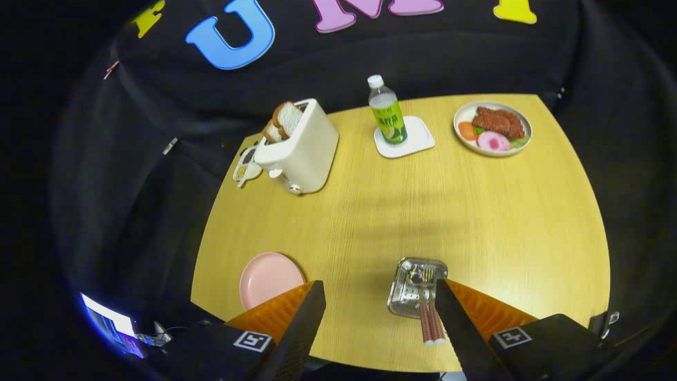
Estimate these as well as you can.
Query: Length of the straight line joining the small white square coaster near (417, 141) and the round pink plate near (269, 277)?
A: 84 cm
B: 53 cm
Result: B: 53 cm
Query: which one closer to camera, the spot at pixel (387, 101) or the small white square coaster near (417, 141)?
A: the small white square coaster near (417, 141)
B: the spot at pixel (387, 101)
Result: B: the spot at pixel (387, 101)
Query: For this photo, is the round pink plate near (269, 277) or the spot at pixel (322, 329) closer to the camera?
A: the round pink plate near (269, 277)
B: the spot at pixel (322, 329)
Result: B: the spot at pixel (322, 329)
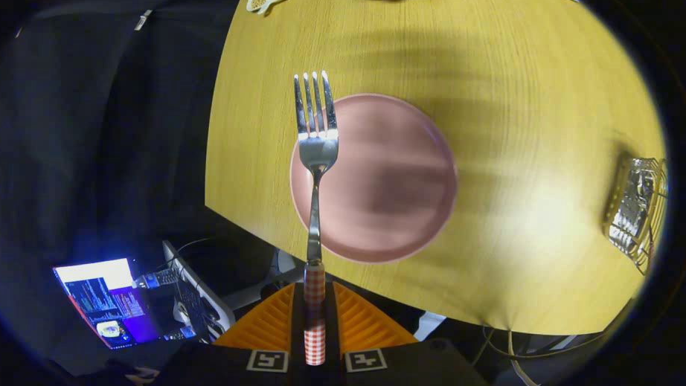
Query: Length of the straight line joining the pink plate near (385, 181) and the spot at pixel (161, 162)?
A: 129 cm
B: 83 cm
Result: B: 83 cm
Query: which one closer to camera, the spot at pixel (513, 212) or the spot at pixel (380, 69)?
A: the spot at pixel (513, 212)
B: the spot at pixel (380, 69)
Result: A: the spot at pixel (513, 212)
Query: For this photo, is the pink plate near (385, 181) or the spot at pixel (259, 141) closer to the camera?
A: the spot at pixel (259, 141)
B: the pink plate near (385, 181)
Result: B: the pink plate near (385, 181)
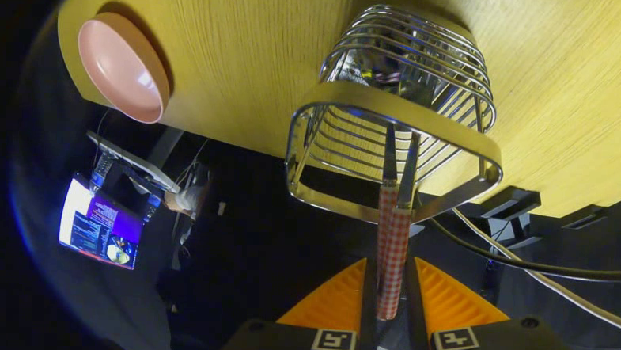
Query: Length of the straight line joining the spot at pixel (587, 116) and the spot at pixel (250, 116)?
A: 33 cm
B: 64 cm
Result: A: 33 cm
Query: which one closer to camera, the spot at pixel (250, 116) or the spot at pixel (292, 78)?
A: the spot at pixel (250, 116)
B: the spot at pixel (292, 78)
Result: B: the spot at pixel (292, 78)
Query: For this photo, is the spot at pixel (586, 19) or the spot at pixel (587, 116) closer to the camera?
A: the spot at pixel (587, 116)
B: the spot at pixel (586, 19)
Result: B: the spot at pixel (586, 19)
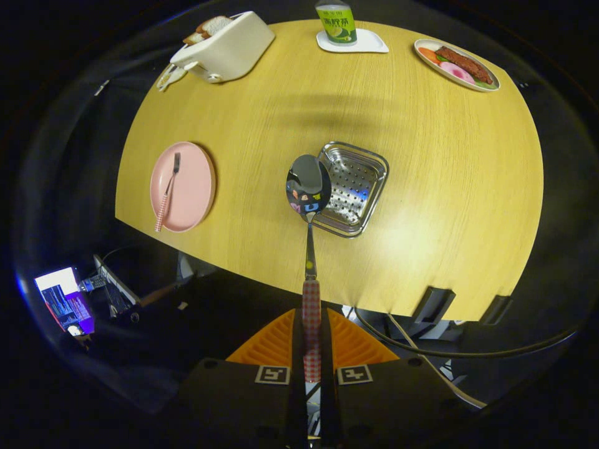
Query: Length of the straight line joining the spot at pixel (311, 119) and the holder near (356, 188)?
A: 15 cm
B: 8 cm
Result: A: 15 cm
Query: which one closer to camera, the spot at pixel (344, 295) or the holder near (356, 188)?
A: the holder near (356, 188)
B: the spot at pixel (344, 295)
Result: A: the holder near (356, 188)
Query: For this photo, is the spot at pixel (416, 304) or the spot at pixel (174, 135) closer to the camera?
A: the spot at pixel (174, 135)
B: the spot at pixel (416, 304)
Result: B: the spot at pixel (416, 304)
